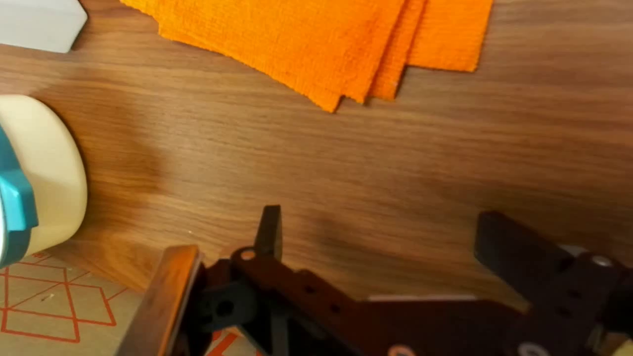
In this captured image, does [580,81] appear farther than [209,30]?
No

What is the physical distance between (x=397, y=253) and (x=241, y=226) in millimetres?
98

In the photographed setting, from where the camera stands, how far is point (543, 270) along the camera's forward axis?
0.323 ft

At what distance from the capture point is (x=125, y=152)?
0.258 metres

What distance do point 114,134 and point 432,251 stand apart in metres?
0.227

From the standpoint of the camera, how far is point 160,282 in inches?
3.93

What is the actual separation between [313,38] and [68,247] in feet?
0.949

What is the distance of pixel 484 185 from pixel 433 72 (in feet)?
0.175

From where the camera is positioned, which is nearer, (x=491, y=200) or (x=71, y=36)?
(x=491, y=200)

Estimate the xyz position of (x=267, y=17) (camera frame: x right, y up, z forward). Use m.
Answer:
(-0.024, 0.078, 0.175)

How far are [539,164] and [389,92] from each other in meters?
0.068

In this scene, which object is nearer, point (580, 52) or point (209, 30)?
point (580, 52)

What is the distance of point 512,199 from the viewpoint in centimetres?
15.3

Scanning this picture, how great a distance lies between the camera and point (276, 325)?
9.6 centimetres

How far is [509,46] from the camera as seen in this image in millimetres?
143

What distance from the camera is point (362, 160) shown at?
0.180 meters

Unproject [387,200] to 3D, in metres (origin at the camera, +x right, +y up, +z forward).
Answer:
(0.035, -0.011, 0.179)

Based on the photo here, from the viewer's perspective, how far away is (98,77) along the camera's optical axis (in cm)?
25.3

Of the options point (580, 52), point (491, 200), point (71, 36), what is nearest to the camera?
point (580, 52)

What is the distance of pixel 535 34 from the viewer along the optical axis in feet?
0.455

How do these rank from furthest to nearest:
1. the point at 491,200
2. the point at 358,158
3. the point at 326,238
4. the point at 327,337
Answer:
1. the point at 326,238
2. the point at 358,158
3. the point at 491,200
4. the point at 327,337

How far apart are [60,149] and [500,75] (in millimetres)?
269

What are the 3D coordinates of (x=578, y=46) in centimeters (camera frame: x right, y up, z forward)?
(9.5, 4.9, 13.3)
